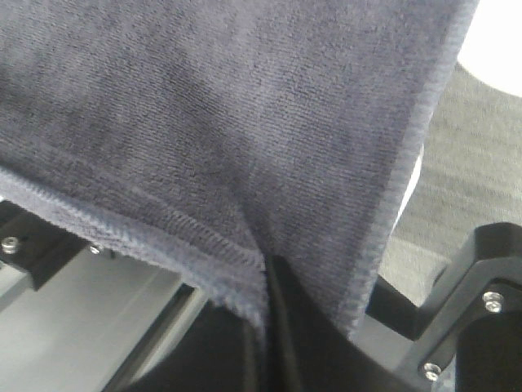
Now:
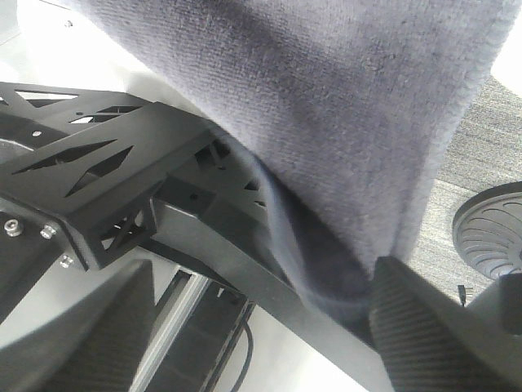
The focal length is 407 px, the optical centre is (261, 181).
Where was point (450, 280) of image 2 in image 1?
hidden
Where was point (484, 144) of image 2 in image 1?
[457, 212]
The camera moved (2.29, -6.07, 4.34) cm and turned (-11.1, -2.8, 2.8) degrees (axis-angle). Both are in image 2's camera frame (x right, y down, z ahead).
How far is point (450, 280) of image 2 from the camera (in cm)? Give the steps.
Match in image 1: hidden, so can't triangulate
Depth: about 135.3 cm
